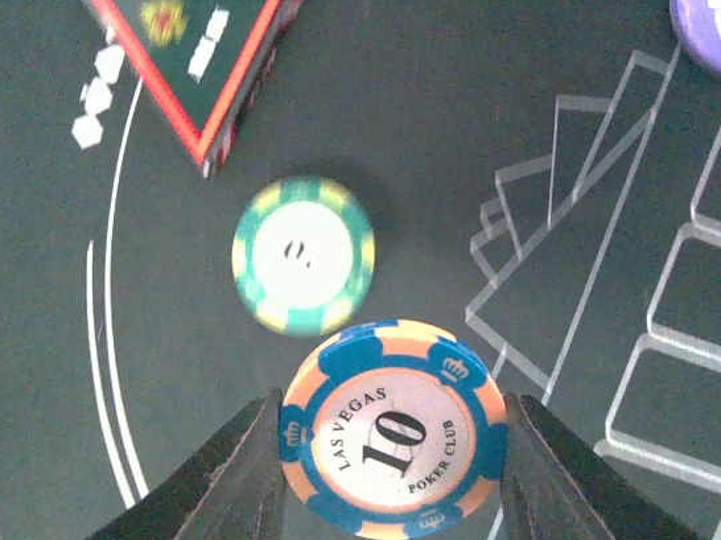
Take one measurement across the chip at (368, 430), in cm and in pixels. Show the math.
True size ≈ 3.3 cm
Endpoints: (280, 430), (506, 430)
Apparent size = 506 - 280 = 226 px
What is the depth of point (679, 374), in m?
0.157
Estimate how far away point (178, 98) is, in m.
0.145
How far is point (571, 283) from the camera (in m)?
0.156
